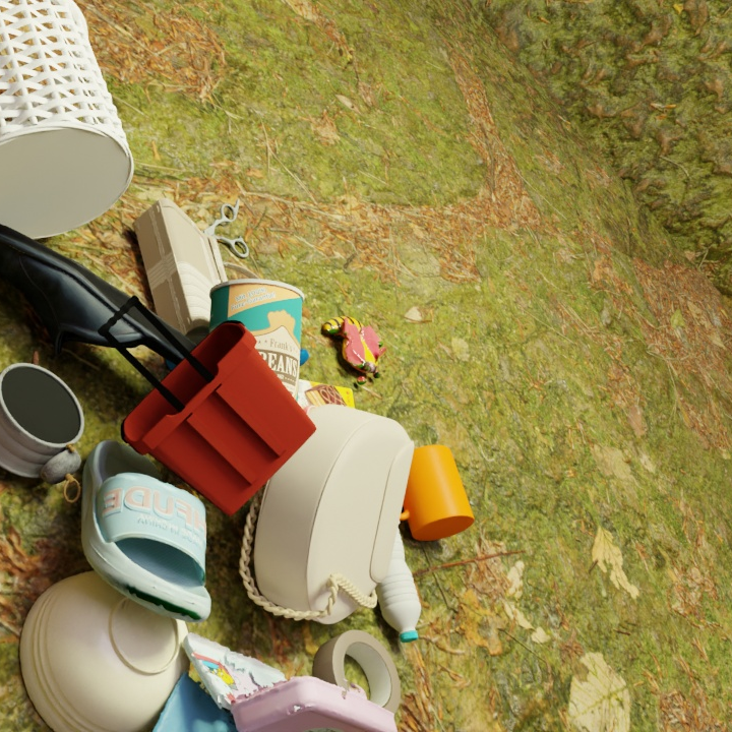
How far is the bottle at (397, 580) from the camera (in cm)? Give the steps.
Edge pixels: (393, 545), (418, 637)
Real span ≈ 10.7 cm
Span in pixels = sqrt((418 - 393)^2 + (637 - 545)^2) = 95 px
Focal length ≈ 930 px
Distance from the camera = focal length * real span / span in pixels = 930 * 10.7 / 95 = 104.7 cm
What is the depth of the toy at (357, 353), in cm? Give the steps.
Edge pixels: (333, 318), (375, 377)
Real span ≈ 9.9 cm
Span in pixels = sqrt((375 - 333)^2 + (377 - 318)^2) = 72 px
Distance from the camera = focal length * real span / span in pixels = 930 * 9.9 / 72 = 127.9 cm
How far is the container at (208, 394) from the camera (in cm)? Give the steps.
Edge pixels: (113, 315), (276, 472)
Real span ≈ 20.0 cm
Span in pixels = sqrt((276 - 113)^2 + (472 - 315)^2) = 226 px
Distance from the camera = focal length * real span / span in pixels = 930 * 20.0 / 226 = 82.3 cm
